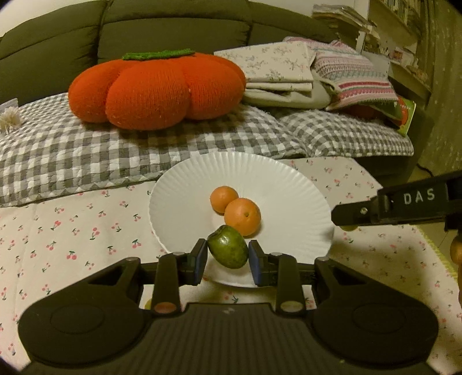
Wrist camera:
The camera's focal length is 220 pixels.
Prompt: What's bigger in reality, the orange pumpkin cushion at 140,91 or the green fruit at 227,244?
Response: The orange pumpkin cushion.

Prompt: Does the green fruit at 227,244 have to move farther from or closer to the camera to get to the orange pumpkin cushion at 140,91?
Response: Farther.

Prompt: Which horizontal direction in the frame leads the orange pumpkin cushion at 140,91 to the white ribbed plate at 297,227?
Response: Right.

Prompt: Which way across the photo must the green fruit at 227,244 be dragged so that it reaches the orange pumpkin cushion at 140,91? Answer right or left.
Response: Left.

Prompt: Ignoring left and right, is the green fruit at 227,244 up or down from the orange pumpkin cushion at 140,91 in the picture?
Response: Down.

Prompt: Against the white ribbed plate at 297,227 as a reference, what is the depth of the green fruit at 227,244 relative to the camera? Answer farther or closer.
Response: Closer.

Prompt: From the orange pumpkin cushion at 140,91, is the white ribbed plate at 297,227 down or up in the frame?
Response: Down.

